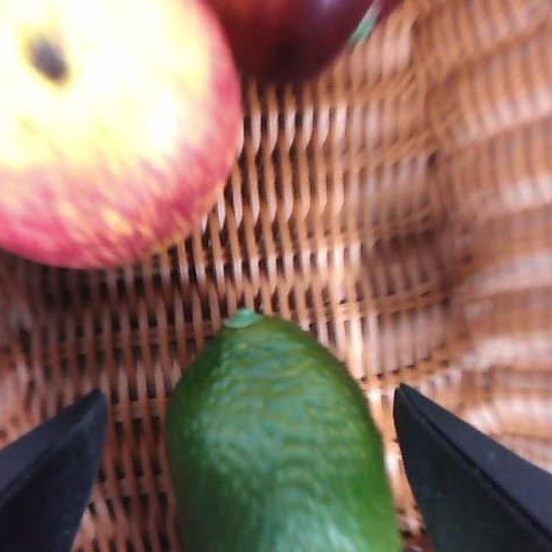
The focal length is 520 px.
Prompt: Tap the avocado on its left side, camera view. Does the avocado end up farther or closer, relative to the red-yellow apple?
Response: farther

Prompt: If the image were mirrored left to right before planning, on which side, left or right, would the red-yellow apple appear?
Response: right

